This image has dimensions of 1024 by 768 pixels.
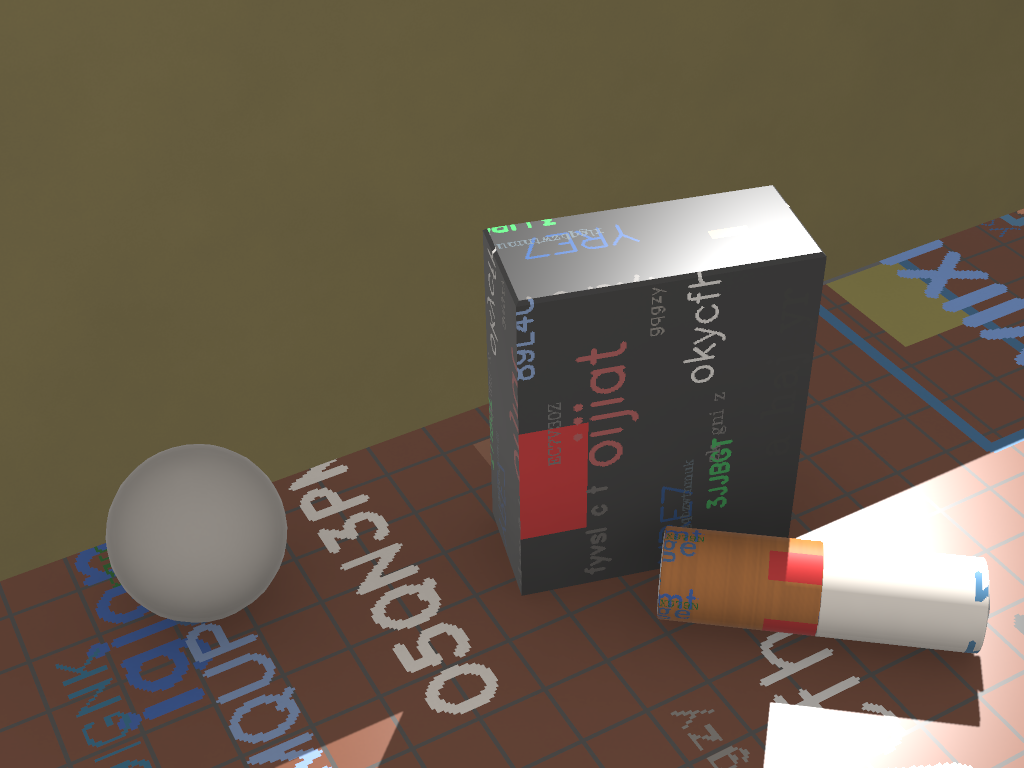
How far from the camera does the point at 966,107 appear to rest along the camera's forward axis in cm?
70.5

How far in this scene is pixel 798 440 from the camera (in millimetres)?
337

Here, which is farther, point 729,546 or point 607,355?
point 729,546

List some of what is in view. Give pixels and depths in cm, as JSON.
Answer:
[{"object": "box", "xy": [646, 378], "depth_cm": 31.5}, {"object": "ball", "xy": [196, 533], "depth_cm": 31.8}]

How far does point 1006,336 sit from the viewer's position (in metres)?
0.421

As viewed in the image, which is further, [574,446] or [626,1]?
[626,1]

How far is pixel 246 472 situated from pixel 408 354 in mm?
289

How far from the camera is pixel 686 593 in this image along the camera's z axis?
1.074 ft

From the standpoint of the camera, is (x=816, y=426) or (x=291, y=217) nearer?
(x=816, y=426)

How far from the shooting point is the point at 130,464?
1.894 feet

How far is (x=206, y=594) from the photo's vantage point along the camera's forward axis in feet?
1.056

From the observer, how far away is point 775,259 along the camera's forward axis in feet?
1.000

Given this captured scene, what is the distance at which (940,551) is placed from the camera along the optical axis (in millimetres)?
356

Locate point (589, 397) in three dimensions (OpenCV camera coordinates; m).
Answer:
(0.016, 0.003, 0.314)

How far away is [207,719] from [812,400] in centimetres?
17.9

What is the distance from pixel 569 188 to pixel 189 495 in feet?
1.056

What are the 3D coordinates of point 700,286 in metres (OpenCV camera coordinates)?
(0.038, -0.020, 0.303)

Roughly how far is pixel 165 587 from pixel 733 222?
0.470 ft
